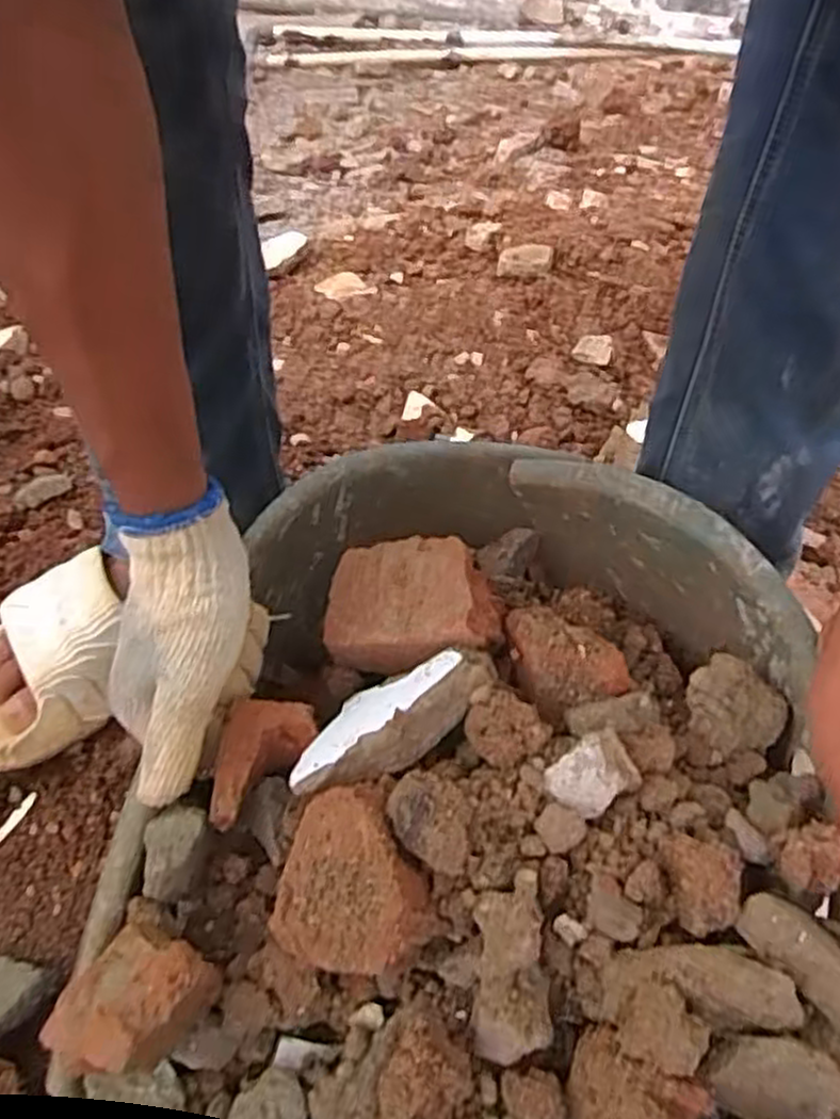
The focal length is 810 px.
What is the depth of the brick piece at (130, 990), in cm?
33.8
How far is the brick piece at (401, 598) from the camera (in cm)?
45.0
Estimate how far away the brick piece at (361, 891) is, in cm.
34.6
